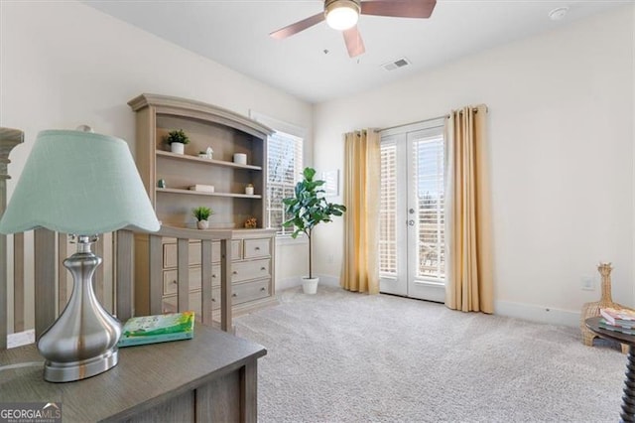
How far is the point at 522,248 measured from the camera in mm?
3258

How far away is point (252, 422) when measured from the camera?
0.92 meters

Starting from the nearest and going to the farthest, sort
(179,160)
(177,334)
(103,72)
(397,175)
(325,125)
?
(177,334), (103,72), (179,160), (397,175), (325,125)

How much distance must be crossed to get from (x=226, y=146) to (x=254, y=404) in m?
3.37

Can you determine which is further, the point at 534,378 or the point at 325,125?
the point at 325,125

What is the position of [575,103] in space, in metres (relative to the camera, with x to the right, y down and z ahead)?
(2.48, -1.03, 2.97)

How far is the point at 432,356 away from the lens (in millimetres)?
2340

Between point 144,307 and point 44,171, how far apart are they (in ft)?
7.61

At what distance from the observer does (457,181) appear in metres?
3.56

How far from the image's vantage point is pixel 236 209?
13.1 ft

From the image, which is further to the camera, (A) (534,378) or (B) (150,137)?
(B) (150,137)

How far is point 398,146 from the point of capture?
4.21 meters

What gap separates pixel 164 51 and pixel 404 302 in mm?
3957

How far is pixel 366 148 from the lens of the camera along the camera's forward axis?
4.38m

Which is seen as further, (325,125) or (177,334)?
(325,125)

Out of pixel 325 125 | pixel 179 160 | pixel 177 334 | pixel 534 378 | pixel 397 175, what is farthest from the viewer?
pixel 325 125

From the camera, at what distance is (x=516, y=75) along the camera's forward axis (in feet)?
10.8

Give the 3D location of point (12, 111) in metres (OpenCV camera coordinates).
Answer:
(-2.36, -0.77, 2.39)

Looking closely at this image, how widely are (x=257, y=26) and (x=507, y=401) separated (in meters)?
3.58

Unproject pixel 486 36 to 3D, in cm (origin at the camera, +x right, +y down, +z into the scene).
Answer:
(175, -181, 321)

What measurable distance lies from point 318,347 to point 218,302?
1.27 metres

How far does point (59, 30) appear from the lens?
2.60 metres

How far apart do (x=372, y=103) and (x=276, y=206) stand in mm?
2034
